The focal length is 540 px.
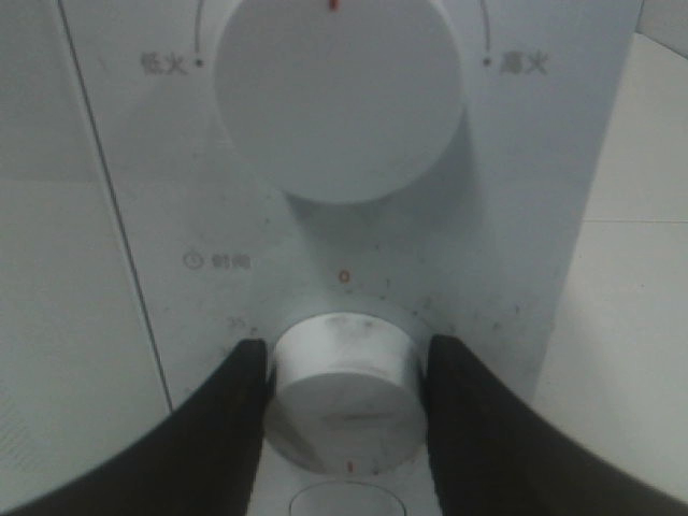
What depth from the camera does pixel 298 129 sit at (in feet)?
0.26

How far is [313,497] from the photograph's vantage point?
0.16m

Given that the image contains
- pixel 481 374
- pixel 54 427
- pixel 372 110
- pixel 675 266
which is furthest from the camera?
pixel 675 266

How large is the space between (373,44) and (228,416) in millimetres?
60

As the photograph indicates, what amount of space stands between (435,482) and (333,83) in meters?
0.08

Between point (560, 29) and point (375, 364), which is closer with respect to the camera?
point (560, 29)

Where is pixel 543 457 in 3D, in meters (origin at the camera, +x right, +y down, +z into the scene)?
(0.027, 0.029, 0.073)

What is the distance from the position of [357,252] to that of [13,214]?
7.1 centimetres

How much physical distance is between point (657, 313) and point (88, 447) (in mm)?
298

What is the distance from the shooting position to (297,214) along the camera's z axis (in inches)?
4.18

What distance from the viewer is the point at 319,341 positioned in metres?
0.11

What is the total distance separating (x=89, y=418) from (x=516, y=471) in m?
0.12

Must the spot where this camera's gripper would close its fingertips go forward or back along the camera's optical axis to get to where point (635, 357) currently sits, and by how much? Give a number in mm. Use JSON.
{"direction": "forward", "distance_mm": 161}

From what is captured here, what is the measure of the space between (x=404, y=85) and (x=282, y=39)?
1.8cm

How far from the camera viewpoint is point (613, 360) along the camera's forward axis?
28.0cm

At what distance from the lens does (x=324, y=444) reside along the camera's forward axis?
0.385 ft

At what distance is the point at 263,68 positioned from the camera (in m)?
0.07

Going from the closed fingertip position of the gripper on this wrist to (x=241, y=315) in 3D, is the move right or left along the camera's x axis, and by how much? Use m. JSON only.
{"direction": "left", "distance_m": 0.023}

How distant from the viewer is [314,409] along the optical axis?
11.2 cm

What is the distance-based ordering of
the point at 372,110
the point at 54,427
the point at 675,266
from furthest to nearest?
the point at 675,266, the point at 54,427, the point at 372,110

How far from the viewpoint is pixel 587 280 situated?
1.106 feet

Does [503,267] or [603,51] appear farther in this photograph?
[503,267]

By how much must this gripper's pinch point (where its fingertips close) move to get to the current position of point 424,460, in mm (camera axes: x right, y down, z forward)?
(22, 29, 26)

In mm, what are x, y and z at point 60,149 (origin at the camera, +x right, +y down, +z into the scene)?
(-53, -16, 102)

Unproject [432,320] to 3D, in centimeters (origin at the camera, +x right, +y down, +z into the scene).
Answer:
(2.0, 1.9, 12.0)

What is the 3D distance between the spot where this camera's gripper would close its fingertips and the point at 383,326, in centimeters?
1.5

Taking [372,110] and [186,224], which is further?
[186,224]
